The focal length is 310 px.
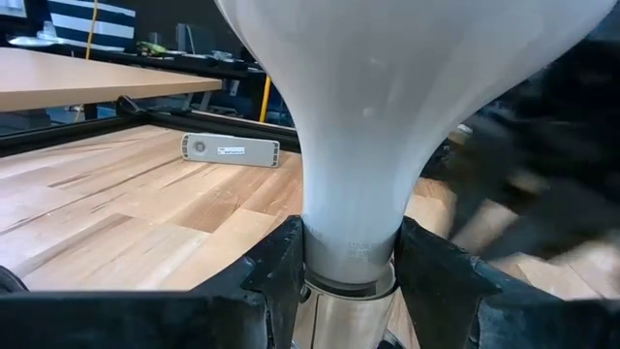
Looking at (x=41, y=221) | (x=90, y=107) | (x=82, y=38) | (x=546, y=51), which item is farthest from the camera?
(x=82, y=38)

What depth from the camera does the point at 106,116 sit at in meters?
0.488

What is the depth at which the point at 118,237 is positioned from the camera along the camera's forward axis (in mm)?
224

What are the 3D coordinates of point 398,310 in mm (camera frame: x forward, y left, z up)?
(198, -55, -85)

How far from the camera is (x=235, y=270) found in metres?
0.068

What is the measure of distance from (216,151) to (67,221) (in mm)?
181

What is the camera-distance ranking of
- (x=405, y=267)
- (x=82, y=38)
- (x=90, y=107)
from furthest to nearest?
(x=82, y=38), (x=90, y=107), (x=405, y=267)

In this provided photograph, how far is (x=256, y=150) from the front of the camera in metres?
0.399

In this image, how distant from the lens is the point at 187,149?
0.381 metres

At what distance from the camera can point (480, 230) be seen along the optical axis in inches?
6.48

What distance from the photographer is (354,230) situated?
0.291 feet

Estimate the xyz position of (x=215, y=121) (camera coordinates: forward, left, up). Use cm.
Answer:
(54.1, 16.8, 9.5)

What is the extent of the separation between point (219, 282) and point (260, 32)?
5.3 cm

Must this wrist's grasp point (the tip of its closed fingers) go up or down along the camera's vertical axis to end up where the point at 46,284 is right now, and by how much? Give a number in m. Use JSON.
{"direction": "down", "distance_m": 0.041}

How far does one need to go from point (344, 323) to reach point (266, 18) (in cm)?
8.9

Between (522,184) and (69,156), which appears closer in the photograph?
(522,184)

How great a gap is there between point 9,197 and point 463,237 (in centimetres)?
34.0

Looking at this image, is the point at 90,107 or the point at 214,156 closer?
the point at 214,156

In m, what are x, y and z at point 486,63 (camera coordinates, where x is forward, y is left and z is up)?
(0.062, -0.035, 0.023)

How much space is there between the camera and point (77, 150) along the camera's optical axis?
14.77 inches

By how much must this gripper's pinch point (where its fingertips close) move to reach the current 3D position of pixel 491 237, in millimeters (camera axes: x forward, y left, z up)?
(53, -83, -13)

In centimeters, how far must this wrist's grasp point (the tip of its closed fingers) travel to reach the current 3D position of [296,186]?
25.9

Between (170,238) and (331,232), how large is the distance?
0.593ft

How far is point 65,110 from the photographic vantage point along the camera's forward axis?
0.509m

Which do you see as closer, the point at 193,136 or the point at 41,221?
the point at 41,221

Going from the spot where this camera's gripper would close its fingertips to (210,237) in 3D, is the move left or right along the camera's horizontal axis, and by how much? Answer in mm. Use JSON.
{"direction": "left", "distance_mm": 89}

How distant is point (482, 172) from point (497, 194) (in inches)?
0.54
